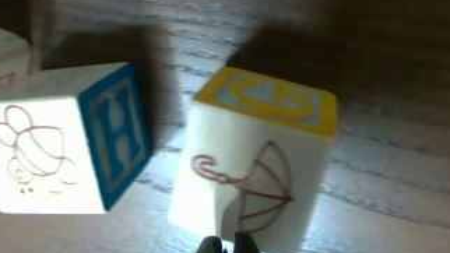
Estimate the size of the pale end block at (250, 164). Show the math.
Actual span ≈ 3.9 cm
Edge pixels: (229, 239), (275, 78)
Apparent span = √((275 - 229)² + (239 - 78)²) = 167 px
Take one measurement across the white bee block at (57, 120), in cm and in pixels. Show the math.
Actual span ≈ 3.8 cm
Edge pixels: (46, 71), (78, 213)
Apparent span = √((78 - 46)² + (213 - 71)²) = 146 px
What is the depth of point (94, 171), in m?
0.10
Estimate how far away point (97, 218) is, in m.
0.14
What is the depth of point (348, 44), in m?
0.11
